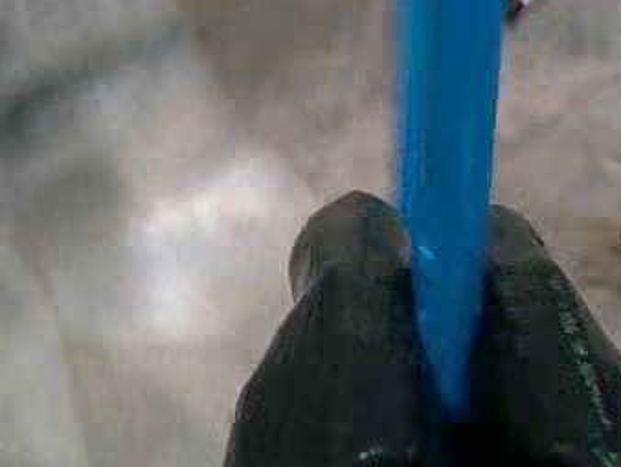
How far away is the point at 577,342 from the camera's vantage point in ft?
0.207

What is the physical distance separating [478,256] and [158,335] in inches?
27.81

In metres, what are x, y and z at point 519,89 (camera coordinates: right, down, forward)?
(0.252, -0.175, 0.884)

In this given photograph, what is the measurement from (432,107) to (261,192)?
71.7 cm

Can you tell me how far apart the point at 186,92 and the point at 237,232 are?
0.149 metres

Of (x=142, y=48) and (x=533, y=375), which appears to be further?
(x=142, y=48)

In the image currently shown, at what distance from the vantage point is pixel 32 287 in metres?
0.705

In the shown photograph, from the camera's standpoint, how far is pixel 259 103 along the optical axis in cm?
77.3

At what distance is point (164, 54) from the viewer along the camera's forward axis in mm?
737

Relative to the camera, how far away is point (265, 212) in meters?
0.779

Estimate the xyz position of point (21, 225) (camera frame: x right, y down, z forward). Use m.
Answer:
(-0.265, -0.008, 0.698)

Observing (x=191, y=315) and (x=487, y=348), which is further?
(x=191, y=315)

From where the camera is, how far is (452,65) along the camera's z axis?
0.061 m

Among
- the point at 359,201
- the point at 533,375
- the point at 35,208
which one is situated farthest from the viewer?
the point at 35,208

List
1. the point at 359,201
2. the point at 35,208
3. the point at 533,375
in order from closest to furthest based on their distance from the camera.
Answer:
1. the point at 533,375
2. the point at 359,201
3. the point at 35,208

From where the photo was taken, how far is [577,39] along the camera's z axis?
2.998ft

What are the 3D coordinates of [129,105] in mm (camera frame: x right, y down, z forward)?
(-174, -124, 727)

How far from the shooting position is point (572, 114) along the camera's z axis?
0.916m

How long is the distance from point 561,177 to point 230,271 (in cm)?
43.4

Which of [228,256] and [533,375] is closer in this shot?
[533,375]

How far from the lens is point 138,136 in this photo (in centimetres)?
73.2

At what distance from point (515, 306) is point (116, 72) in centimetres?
70.6
